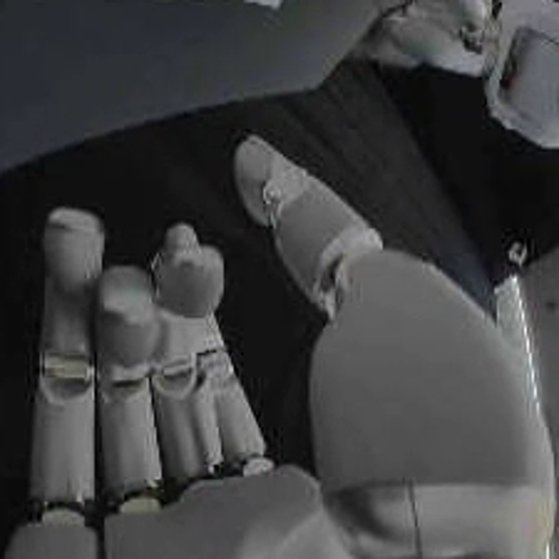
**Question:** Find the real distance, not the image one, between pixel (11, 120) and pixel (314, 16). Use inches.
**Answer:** 17.4 inches

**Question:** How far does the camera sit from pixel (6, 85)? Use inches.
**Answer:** 6.6 inches

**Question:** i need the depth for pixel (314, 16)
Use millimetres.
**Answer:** 464 millimetres

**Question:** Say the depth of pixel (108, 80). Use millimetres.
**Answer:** 256 millimetres

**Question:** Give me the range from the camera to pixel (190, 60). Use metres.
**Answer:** 0.334 metres

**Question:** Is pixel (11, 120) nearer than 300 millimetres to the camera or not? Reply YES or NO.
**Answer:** YES

